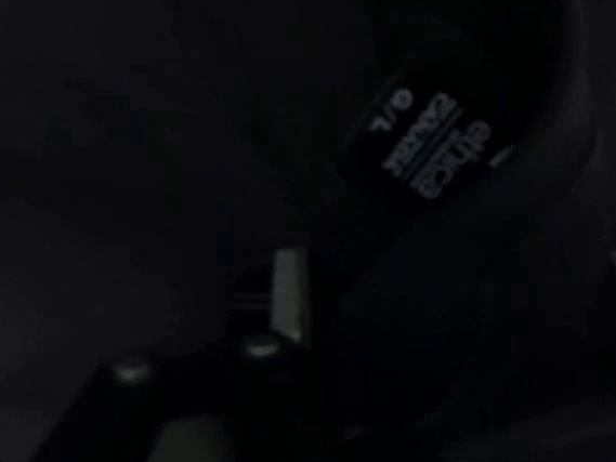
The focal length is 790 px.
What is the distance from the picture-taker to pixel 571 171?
135 millimetres

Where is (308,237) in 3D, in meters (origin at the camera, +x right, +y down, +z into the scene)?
(0.000, 0.001, 0.145)

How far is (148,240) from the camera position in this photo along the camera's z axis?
0.482 ft

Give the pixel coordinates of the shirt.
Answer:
(66,96)

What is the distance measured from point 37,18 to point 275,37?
38mm

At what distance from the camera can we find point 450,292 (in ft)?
0.46

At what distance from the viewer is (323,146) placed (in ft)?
0.45

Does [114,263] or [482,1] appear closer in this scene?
[482,1]

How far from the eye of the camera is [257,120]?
0.445ft

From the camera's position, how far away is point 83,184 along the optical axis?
5.53 inches

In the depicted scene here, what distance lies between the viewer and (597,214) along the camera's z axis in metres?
0.14

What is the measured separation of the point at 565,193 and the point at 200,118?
64 mm

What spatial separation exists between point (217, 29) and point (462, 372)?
0.248ft

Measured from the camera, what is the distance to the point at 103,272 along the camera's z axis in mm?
149

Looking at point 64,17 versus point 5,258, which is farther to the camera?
point 5,258

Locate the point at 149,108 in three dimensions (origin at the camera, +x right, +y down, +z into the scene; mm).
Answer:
(-27, -21, 133)

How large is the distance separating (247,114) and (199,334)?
0.153 ft
